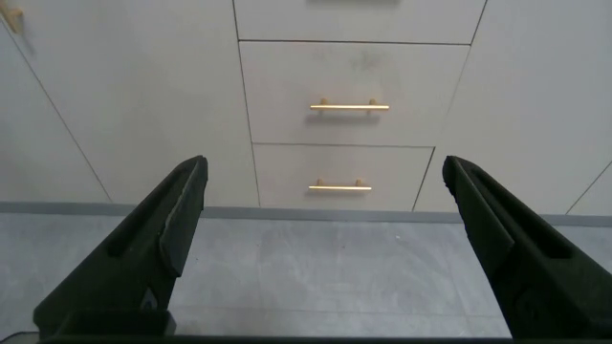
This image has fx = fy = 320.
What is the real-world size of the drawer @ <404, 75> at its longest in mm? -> 412 mm
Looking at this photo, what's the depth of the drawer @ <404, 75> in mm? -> 599 mm
